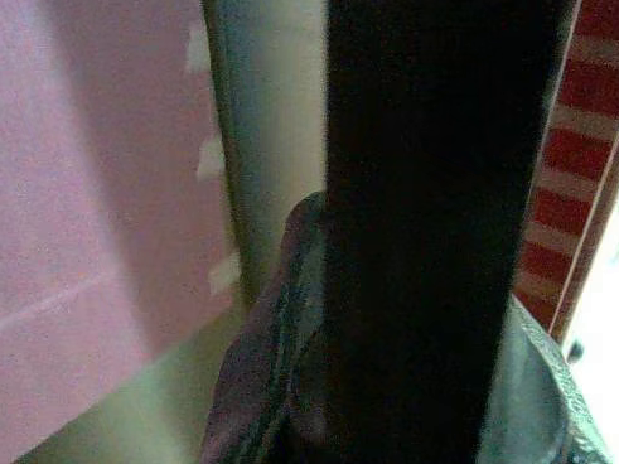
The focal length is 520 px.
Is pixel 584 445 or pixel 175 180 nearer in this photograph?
pixel 584 445

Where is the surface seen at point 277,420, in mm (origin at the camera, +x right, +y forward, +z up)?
(-4, 59, -21)

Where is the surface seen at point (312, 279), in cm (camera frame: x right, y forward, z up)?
(0.0, 7.1, -0.6)

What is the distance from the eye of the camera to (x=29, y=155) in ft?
1.238

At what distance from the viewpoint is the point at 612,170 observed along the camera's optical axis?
1.220 feet

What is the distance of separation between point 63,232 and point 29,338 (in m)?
0.088

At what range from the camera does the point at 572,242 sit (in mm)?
419

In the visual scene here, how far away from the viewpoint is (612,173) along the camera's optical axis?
37.2cm

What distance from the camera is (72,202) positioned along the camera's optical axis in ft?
1.357

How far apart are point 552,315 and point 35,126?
454 mm

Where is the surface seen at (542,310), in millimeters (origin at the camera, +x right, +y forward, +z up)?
(217, 468, -74)

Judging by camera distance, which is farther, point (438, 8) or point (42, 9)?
point (42, 9)

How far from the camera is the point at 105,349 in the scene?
19.01 inches

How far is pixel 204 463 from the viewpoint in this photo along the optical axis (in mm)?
58

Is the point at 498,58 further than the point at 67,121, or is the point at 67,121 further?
the point at 67,121

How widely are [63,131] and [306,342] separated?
386 millimetres

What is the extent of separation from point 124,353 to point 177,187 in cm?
16.5

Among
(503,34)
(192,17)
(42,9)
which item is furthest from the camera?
(192,17)

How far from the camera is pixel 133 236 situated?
0.469m

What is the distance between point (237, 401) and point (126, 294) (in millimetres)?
451

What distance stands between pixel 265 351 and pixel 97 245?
1.366 ft

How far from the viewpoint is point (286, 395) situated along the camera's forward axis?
61 mm

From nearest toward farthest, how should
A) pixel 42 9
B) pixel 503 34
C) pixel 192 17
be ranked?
1. pixel 503 34
2. pixel 42 9
3. pixel 192 17
